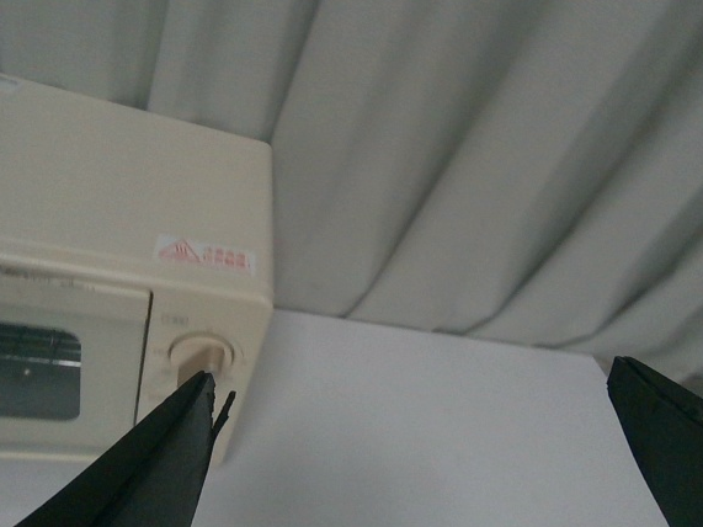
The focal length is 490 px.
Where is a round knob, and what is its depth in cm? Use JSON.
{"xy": [195, 354], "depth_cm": 27.7}
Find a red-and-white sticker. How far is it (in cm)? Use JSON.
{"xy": [172, 249], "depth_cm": 26.5}
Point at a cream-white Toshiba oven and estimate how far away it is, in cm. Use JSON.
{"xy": [65, 249], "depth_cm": 23.8}
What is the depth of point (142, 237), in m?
0.26
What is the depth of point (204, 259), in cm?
26.9
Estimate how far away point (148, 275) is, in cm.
24.5
